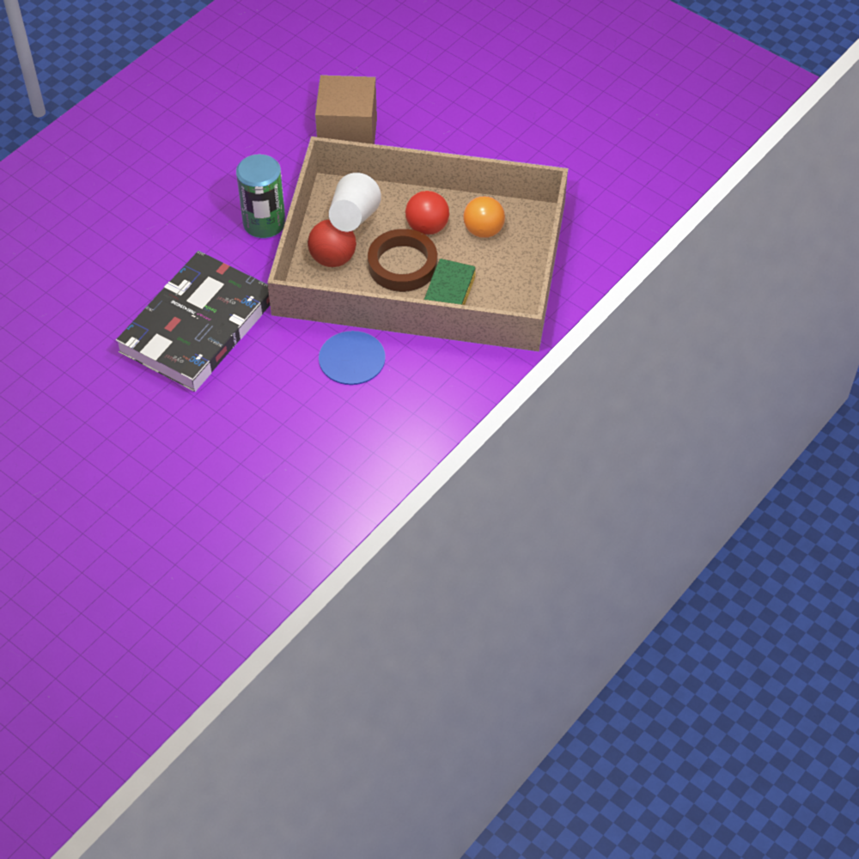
<question>Measure the surface at (459, 222) to the coaster located at (351, 357), straight line. Tell me briefly.</question>
<answer>0.31m or so.</answer>
<question>What depth does the camera see the coaster located at (351, 357) at? Answer in a sentence.</question>
<answer>It's 2.51m away.</answer>
<question>Camera-to-can located at (261, 196) range? Tell me briefly.</question>
<answer>Depth: 2.56m.</answer>
<question>distance from camera to the sponge located at (451, 283)? Tell me briefly.</question>
<answer>Roughly 2.56m.</answer>
<question>Compute the norm of the vector from the surface at (363, 168) to the sponge located at (451, 283). Answer in a sentence.</question>
<answer>My estimate is 0.27m.</answer>
<question>Need depth of the surface at (332, 323) from the camera. Answer in a sentence.</question>
<answer>Its depth is about 2.55m.</answer>
